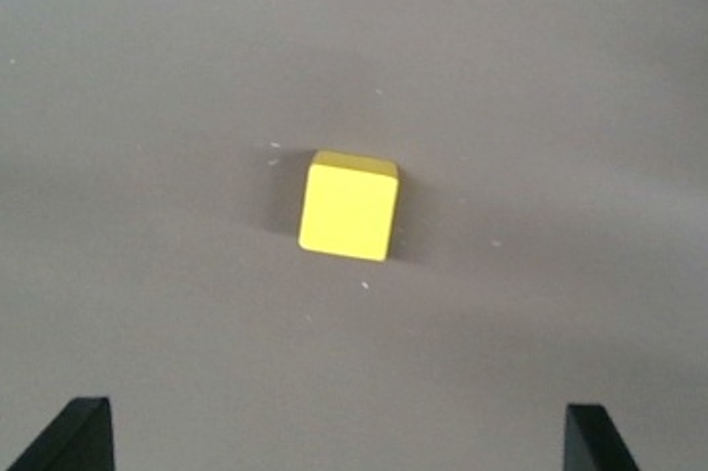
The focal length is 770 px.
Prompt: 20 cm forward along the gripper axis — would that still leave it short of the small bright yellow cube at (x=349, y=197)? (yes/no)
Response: yes

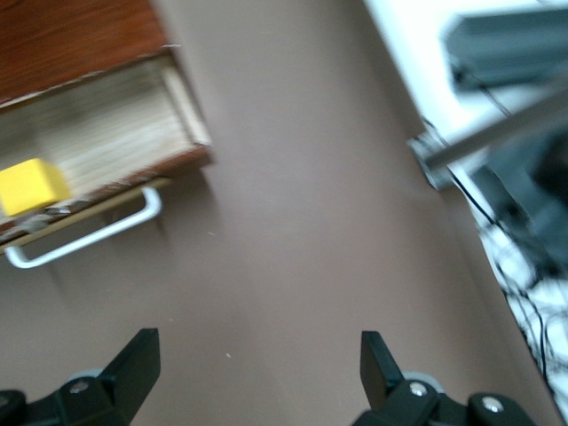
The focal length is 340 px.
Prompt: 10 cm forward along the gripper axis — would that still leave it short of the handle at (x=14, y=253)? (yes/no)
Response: yes

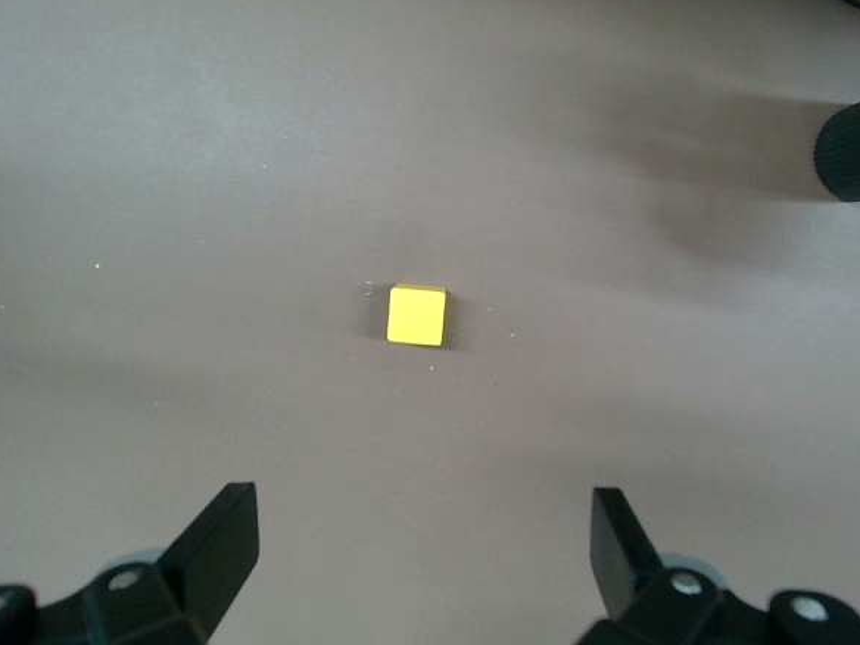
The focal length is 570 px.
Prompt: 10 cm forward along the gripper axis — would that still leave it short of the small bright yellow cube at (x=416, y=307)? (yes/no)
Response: yes

